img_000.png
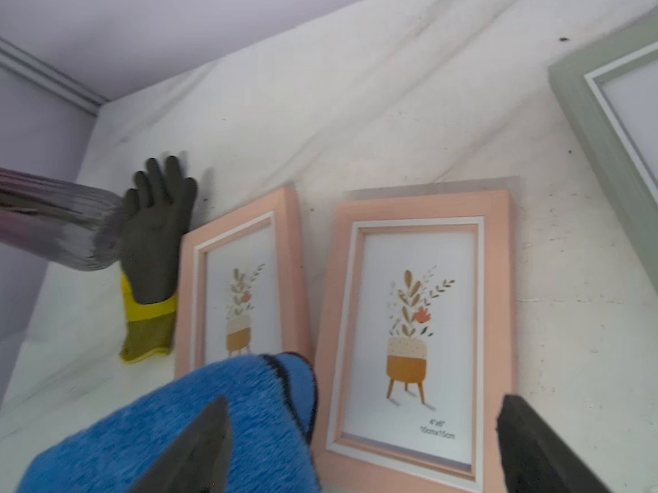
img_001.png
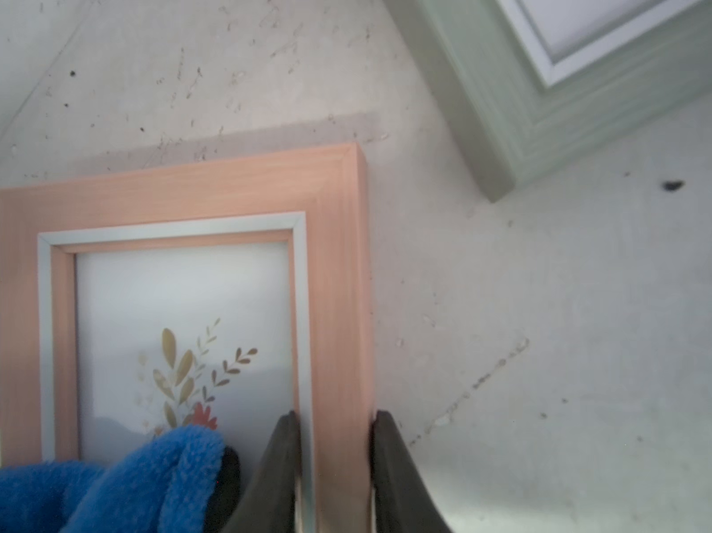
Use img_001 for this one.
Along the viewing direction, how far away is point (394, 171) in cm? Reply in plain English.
10.0 centimeters or so.
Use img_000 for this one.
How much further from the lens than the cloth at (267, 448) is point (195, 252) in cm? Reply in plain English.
The gap is 25.3 centimeters.
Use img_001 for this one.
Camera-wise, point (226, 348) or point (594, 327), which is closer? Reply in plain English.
That would be point (594, 327).
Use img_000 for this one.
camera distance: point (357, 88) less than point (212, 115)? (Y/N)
Y
